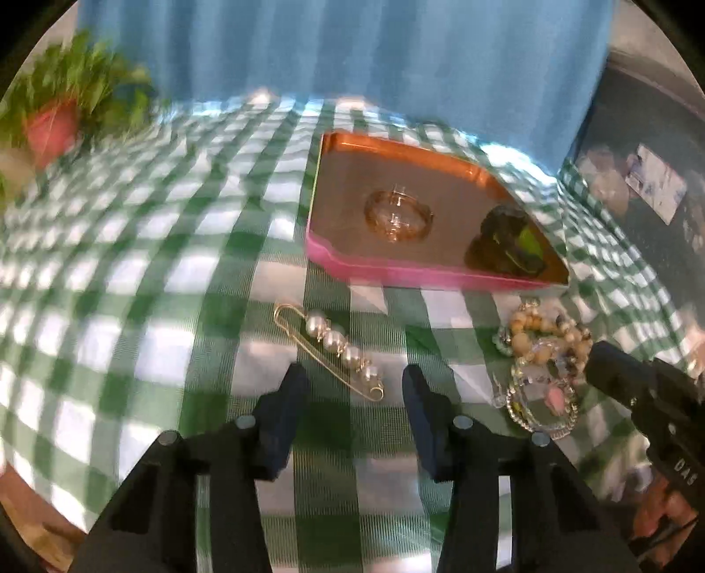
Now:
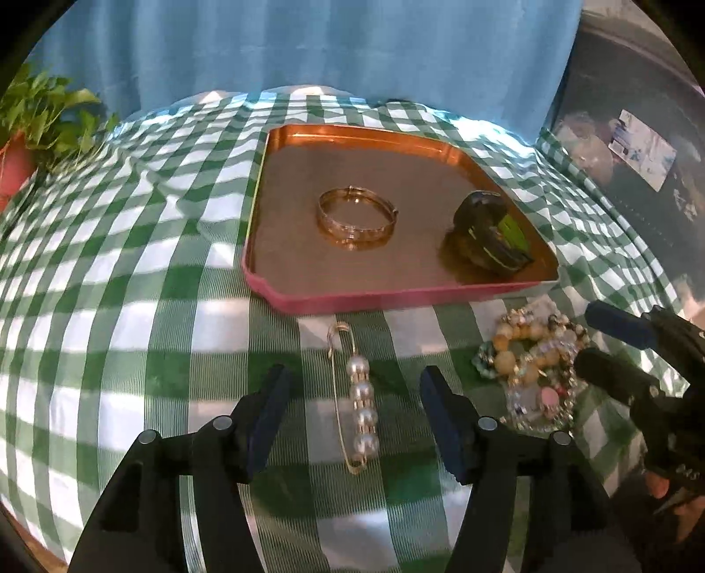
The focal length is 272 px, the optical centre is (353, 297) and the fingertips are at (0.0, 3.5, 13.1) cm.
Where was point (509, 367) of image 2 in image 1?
[523, 349]
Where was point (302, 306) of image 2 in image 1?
[356, 272]
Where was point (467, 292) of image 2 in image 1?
[490, 282]
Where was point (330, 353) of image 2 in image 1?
[375, 313]
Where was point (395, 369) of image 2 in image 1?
[430, 335]
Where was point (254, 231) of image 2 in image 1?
[314, 213]
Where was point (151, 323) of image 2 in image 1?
[210, 275]
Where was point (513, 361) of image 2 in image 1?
[527, 344]
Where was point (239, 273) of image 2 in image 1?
[298, 244]
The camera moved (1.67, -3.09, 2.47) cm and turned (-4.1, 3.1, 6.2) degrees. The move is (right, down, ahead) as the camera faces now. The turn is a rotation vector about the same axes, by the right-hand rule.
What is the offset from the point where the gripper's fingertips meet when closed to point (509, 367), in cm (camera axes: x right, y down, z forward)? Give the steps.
Same point in image 1: (523, 349)
Lens distortion: too large to triangulate
Depth ≈ 13.6 cm
Right of the camera ≈ 9.1 cm
Down from the camera ≈ 4.1 cm
Offset = (right, down, depth) - fingertips = (9.1, 4.1, 13.6) - (0.0, 3.5, 13.1) = (9.1, 0.6, 0.5) cm
Is that point where the fingertips would close? no
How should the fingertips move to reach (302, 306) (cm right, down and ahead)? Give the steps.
Same point in image 1: (356, 272)
Lens distortion: small
Without the rotation = (356, 272) rotated by (4.1, -3.1, -6.2) degrees = (337, 253)
Parallax in y = 253 - 306 = -53 px
Pixels from centre = 253 - 297 = -44 px
Depth = (focal length * move down - pixels from centre * move ahead) / parallax = (272 * (-3.09) - (-44) * 2.47) / (-53) = (-840.48 - (-108.68)) / (-53) = -731.8 / (-53) = 13.8 cm
Right of the camera = (x - centre x) * depth / focal length = (302 - 353) * 13.8 / 272 = -2.6 cm
Down from the camera = (y - centre y) * depth / focal length = (306 - 297) * 13.8 / 272 = 0.5 cm
Offset = (right, down, depth) - fingertips = (-2.6, 0.5, 13.8) - (0.0, 3.5, 13.1) = (-2.6, -3.0, 0.7) cm
Is that point where the fingertips would close? no
